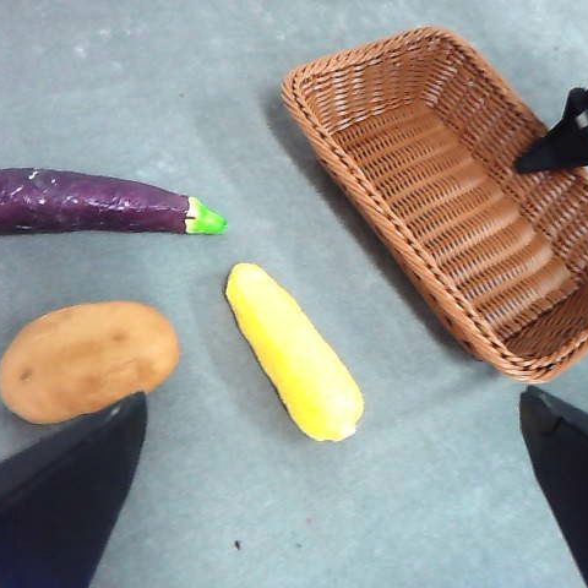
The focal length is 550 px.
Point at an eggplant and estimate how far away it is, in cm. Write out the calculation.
Location: (20, 199)
Endpoints: (85, 174), (85, 229)
Size in pixels = 229 − 174 = 55 px
True size ≈ 3.6 cm
Depth = focal length × true size ÷ size in pixels = 550 × 3.6 ÷ 55 = 36.0 cm
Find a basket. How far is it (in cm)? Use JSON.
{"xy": [531, 263], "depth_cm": 47.1}
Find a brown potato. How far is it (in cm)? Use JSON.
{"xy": [85, 355], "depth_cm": 29.2}
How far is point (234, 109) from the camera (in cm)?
48.3
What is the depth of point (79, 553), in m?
0.101
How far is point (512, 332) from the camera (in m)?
0.432
